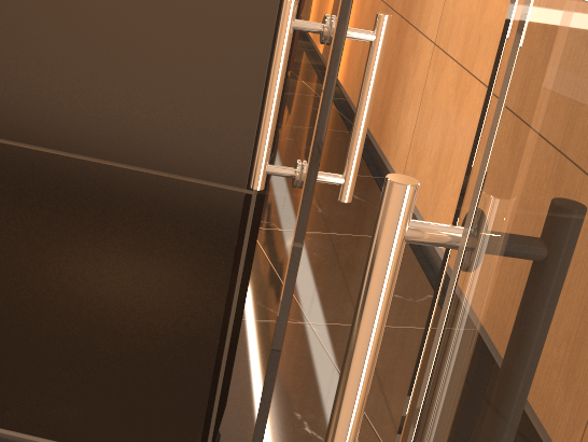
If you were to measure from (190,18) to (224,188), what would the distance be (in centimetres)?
44

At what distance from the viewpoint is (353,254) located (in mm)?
4742

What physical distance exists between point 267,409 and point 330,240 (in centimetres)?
319

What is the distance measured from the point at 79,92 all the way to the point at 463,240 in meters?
1.91

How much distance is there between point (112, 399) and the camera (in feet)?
8.86

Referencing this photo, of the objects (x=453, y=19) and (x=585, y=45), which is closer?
(x=585, y=45)

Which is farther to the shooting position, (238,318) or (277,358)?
(238,318)

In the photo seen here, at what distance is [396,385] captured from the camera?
360 centimetres

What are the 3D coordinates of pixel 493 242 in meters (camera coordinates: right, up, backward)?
(0.12, -0.01, -0.60)

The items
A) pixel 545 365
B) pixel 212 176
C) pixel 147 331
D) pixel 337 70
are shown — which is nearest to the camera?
pixel 545 365

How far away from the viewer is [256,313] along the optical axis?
1886 millimetres

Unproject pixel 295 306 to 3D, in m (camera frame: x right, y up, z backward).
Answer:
(0.01, -0.36, -4.06)

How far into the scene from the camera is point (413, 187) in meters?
0.68

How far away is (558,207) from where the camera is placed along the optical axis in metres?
0.51

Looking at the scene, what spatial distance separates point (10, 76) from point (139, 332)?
0.77m

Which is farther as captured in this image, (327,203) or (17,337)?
(327,203)

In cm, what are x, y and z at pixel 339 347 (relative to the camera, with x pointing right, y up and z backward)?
(18, -50, -379)

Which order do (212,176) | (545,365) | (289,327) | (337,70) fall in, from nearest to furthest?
(545,365) → (337,70) → (212,176) → (289,327)

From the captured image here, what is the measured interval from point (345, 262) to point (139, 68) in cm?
241

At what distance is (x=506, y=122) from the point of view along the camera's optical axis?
1.97 feet

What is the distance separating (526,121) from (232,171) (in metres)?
1.90

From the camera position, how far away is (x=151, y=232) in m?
2.52

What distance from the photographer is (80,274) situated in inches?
102
